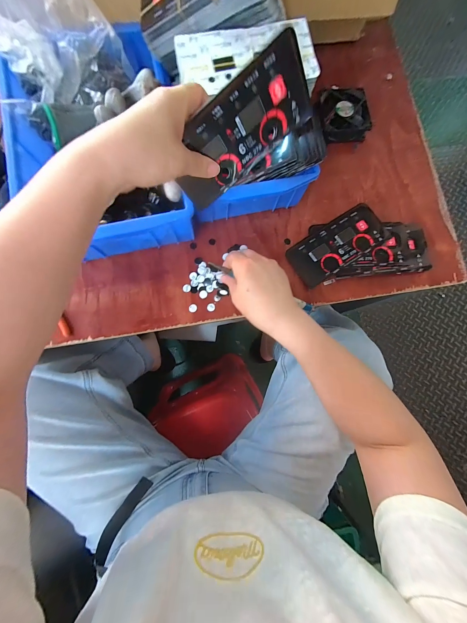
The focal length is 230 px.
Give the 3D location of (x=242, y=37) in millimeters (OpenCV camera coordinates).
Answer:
(10, -309, 265)

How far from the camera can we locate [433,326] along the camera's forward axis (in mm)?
1071

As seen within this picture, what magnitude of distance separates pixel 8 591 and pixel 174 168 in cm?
29.0

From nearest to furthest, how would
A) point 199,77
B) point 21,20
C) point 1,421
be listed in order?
point 1,421
point 199,77
point 21,20

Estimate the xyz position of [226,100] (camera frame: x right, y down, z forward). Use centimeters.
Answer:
(-0.6, -19.0, 21.2)

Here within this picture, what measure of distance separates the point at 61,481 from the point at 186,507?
198mm

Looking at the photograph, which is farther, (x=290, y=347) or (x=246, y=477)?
(x=246, y=477)

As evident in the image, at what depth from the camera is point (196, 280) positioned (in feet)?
1.162

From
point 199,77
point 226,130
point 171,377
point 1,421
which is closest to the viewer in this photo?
point 1,421

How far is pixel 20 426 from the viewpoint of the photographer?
18.1 centimetres

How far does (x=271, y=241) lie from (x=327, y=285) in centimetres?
11.3

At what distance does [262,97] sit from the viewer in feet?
0.716

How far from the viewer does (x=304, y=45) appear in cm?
27.1

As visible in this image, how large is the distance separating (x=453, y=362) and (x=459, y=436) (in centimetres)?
32.3

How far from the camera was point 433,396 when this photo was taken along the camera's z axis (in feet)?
3.380

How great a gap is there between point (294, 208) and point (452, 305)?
116.8cm

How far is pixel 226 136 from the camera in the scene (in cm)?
23.1

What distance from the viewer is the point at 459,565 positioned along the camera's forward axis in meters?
0.172

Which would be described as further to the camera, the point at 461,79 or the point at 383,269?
the point at 461,79

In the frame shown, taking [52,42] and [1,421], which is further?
[52,42]

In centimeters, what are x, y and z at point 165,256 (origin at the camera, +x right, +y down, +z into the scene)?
(-10.4, -8.3, 35.9)

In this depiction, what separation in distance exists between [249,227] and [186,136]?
0.568ft

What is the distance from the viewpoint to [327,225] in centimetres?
36.2
